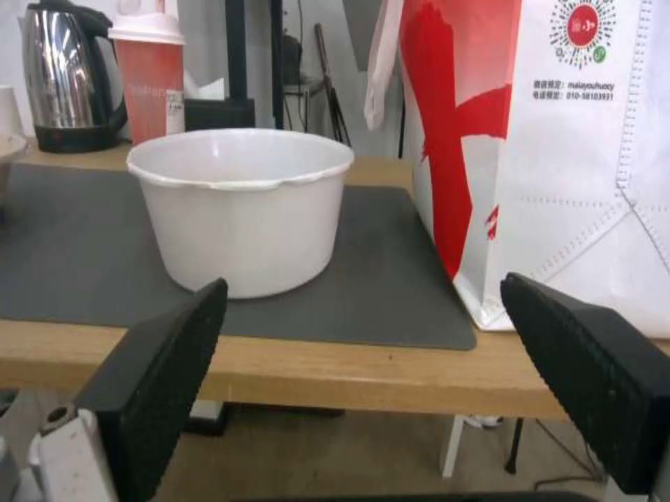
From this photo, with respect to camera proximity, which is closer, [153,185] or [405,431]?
[153,185]

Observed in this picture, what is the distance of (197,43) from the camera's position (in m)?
0.896

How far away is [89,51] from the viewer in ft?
2.448

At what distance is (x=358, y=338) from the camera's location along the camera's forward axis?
11.49 inches

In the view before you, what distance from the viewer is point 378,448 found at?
128.4 cm

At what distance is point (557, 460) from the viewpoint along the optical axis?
1271mm

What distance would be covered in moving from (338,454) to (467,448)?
1.589 feet

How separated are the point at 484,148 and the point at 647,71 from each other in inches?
4.66

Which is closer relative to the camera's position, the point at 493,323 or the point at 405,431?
the point at 493,323

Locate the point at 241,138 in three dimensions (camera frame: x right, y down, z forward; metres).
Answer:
(-0.135, -0.121, 0.475)

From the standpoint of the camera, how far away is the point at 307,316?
1.035 ft

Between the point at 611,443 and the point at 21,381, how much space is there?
0.364m

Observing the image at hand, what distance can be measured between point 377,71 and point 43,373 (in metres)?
0.349

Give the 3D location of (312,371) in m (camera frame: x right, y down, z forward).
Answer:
(-0.019, 0.069, 0.261)

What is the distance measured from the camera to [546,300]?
0.325 ft

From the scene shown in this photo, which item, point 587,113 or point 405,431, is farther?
point 405,431

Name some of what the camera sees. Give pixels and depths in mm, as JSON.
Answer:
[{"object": "bag", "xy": [557, 161], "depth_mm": 272}, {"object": "white bowl", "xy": [241, 208], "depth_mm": 284}]

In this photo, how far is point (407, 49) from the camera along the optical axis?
1.156 feet
